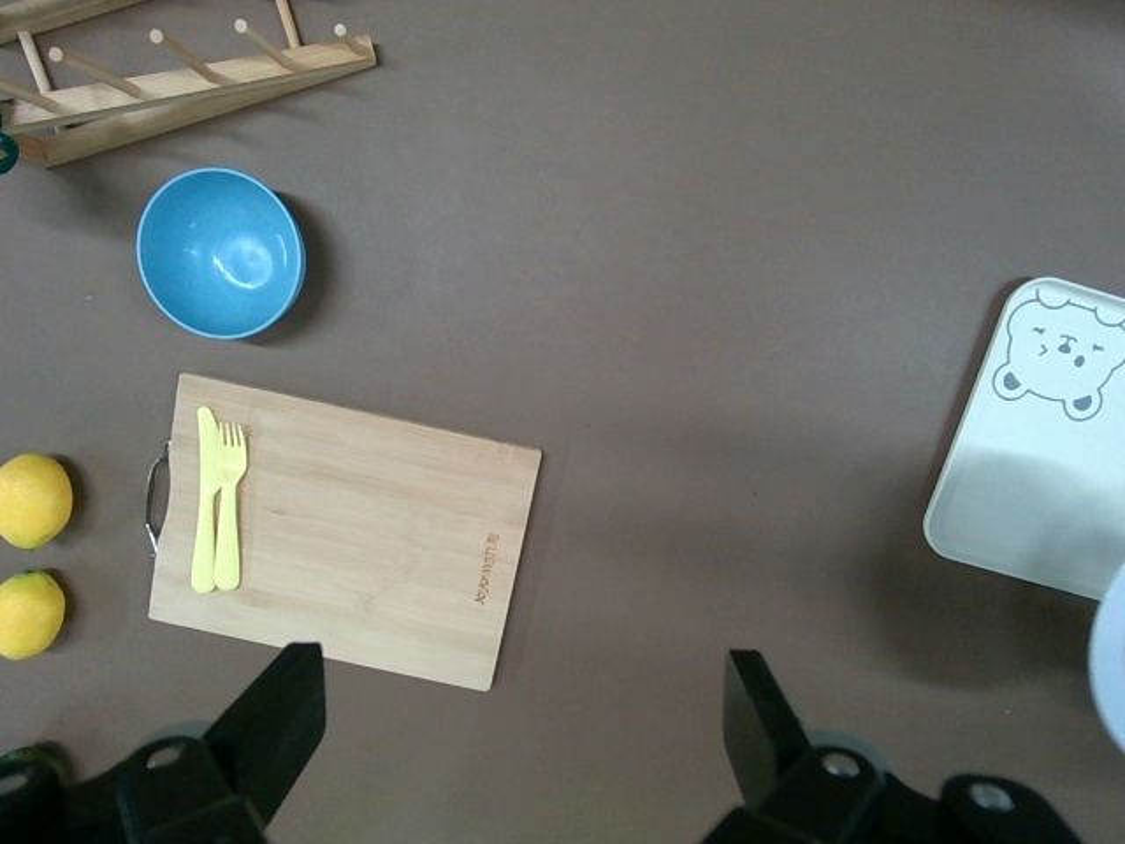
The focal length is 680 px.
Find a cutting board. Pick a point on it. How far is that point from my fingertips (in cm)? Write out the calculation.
Where the fingertips would meet: at (525, 687), depth: about 16.4 cm
Cutting board: at (350, 530), depth: about 62.3 cm
Forward = object depth - fingertip depth = 62.3 - 16.4 = 45.9 cm
Right of the fingertips: about -18.9 cm
Down from the fingertips: about 3.0 cm
Distance = sqrt(forward^2 + right^2 + down^2) = sqrt(45.9^2 + (-18.9)^2 + 3.0^2) = 49.7 cm
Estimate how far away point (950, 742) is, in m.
0.666
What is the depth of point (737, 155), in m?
0.585
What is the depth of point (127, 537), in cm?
63.8
